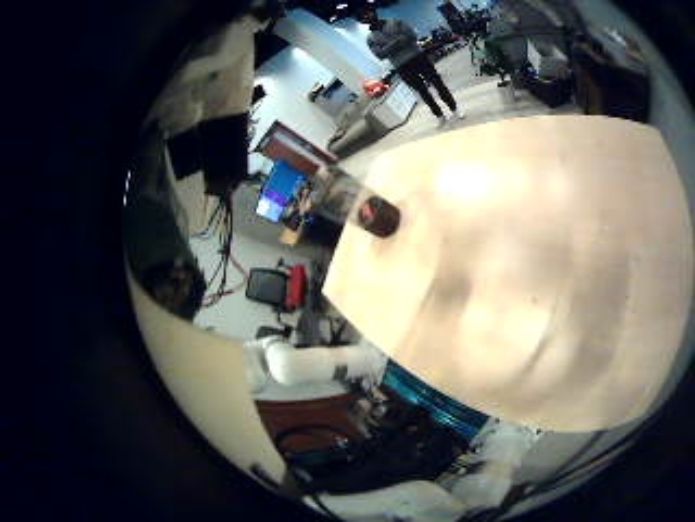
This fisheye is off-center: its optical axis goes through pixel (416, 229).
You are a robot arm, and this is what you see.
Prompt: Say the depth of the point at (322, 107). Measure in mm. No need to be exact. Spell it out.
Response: two thousand nine hundred eighty-one millimetres

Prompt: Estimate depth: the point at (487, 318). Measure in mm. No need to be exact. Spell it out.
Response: two hundred seventy-six millimetres

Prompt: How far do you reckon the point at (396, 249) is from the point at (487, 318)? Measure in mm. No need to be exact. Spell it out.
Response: three hundred eleven millimetres

